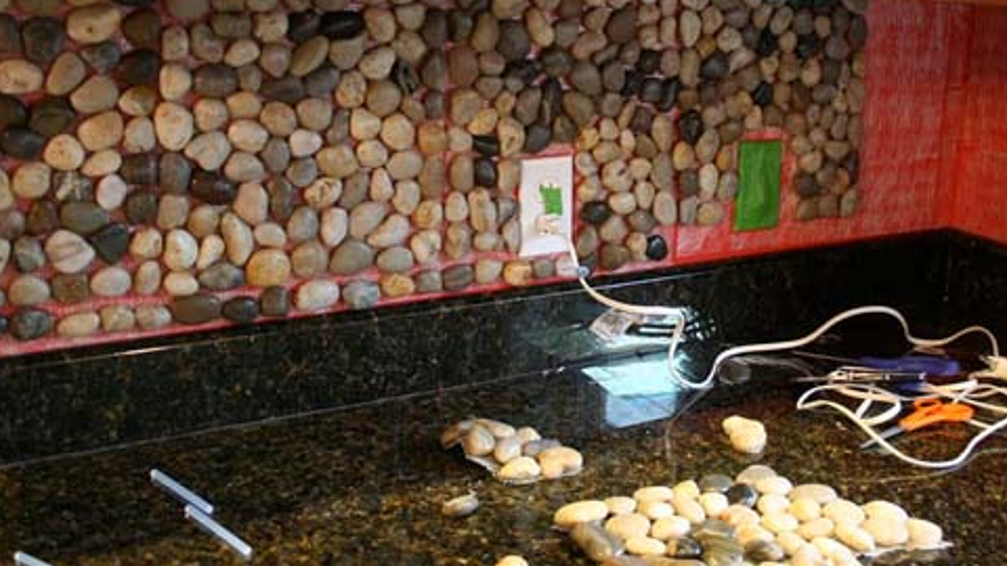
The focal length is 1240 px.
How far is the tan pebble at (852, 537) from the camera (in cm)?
109.7
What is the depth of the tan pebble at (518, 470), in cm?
119.9
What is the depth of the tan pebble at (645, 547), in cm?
105.9
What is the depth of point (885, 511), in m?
1.147
